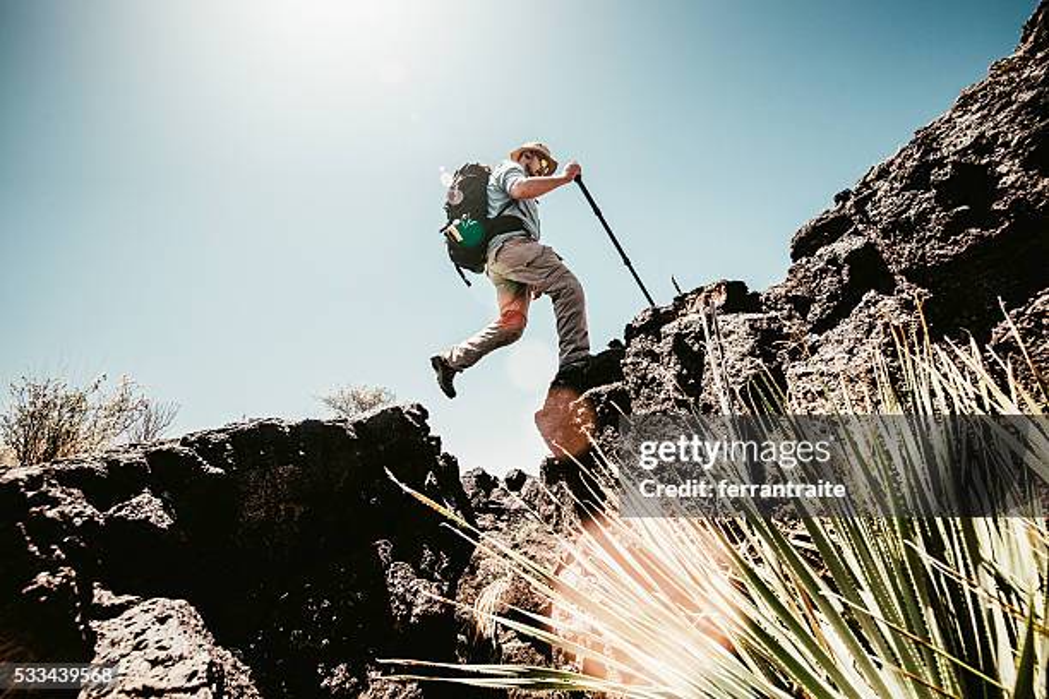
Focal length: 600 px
How far does the white t-shirt at [515, 208] lie from the point of view of this shot? Reply in plain English.

The camera is separated from the white t-shirt at [515, 208] by 11.1 ft.

How far into the scene is the hiking man at [523, 269], counting from the camera? Reply in plain English.

The camera is separated from the hiking man at [523, 269] by 10.8 ft.

Estimate, in the real 3D scene, the distance from the gray hiking pants at [516, 297] to the backpack at [472, 220]. Reply in plain English.

Taking depth into account, the gray hiking pants at [516, 297] and the backpack at [472, 220] are 1.7 ft apart.

What distance is the trekking pole at [614, 240] from the camera at? Reply in plain English.

The picture puts the trekking pole at [614, 240] at a depth of 12.4 ft.

depth from camera for the gray hiking pants at [516, 297]
Reply in plain English.

The gray hiking pants at [516, 297] sits 11.4 ft from the camera.

Which is the more distant of the backpack at [472, 220] and the point at [391, 519]? Reply in plain English.

Given the backpack at [472, 220] and the point at [391, 519], the farther one from the lens is the backpack at [472, 220].

What depth would a depth sensor at the camera report for the point at [1017, 213]? Reply in plain English.

The distance between the lens and the point at [1017, 213] is 5.7 ft.

